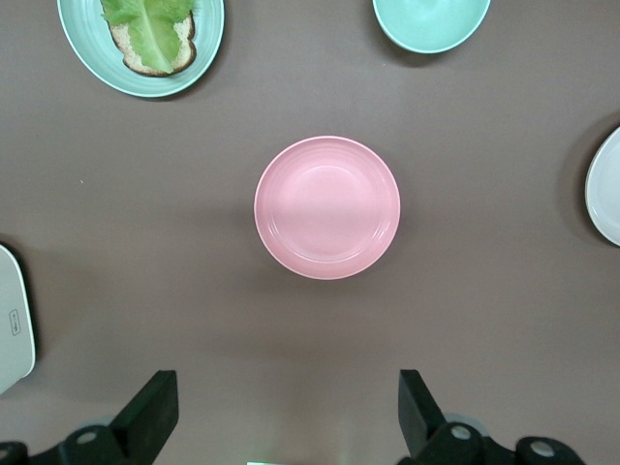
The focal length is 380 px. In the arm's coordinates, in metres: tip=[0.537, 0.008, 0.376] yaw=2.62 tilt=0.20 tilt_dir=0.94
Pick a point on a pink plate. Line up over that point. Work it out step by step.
Pink plate: at (327, 201)
Spot straight below the gripper: (311, 203)
Offset right in the image ≈ 0.024 m
Offset up in the image ≈ 0.003 m
Image right, in the arm's axes = (cos(yaw), sin(yaw)) = (cos(2.62), sin(2.62)) = (-0.867, 0.498)
Image up, in the arm's axes = (-sin(yaw), cos(yaw)) = (-0.498, -0.867)
Move = offset right × image right + offset up × image up = 0.024 × (-0.867, 0.498) + 0.003 × (-0.498, -0.867) = (-0.022, 0.009) m
Target = tip + move = (0.537, 0.008) + (-0.022, 0.009) = (0.515, 0.017) m
Length of the move = √((-0.022)² + 0.009²) = 0.024 m
Already lined up (within 0.02 m)? 0.024 ≥ 0.02, so no
